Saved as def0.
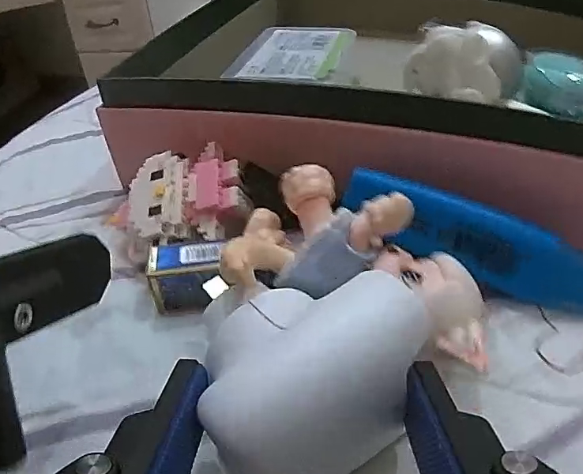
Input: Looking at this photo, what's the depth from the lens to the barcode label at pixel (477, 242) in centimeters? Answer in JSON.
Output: {"result_cm": 15.6}
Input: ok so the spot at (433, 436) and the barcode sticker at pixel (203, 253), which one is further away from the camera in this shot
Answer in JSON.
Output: {"result": "barcode sticker at pixel (203, 253)"}
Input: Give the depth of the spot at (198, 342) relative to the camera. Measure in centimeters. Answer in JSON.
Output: {"result_cm": 15.9}
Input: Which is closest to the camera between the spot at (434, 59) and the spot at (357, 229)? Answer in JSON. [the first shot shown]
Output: {"result": "spot at (357, 229)"}
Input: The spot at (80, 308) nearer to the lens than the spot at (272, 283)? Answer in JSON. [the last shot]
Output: {"result": true}
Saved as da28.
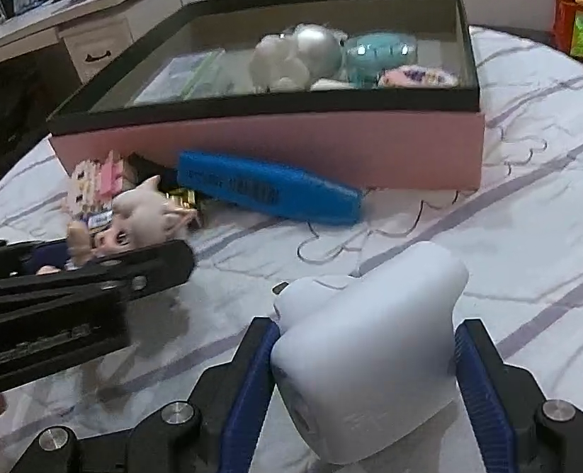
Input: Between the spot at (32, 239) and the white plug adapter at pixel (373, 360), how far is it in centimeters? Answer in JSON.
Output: {"result_cm": 26.5}
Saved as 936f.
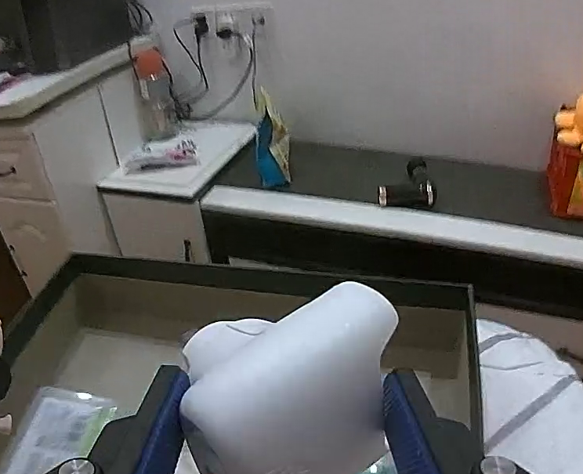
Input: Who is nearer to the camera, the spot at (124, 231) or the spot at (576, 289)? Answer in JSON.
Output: {"result": "spot at (576, 289)"}
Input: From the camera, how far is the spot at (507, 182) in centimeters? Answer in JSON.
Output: {"result_cm": 108.4}
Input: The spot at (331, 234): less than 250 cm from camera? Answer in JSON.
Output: {"result": true}
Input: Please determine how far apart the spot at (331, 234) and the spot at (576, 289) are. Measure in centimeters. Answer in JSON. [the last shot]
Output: {"result_cm": 53.1}
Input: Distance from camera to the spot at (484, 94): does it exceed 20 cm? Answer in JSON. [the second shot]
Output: {"result": true}
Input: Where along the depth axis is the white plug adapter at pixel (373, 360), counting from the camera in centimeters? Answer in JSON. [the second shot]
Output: {"result_cm": 9.8}
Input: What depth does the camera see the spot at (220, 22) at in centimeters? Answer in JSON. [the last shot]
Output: {"result_cm": 120.3}
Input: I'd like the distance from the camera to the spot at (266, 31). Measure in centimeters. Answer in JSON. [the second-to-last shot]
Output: {"result_cm": 40.7}
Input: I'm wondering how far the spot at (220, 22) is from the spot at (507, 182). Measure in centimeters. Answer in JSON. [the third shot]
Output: {"result_cm": 84.1}
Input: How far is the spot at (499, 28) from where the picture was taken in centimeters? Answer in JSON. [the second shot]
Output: {"result_cm": 109.3}
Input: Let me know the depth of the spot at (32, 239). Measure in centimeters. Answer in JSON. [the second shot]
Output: {"result_cm": 26.8}
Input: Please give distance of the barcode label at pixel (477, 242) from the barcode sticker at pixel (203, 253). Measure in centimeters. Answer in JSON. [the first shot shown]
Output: {"result_cm": 9.2}
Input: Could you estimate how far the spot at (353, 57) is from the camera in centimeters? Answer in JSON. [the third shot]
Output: {"result_cm": 115.7}
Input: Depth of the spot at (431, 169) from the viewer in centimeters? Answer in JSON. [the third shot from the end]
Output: {"result_cm": 16.9}
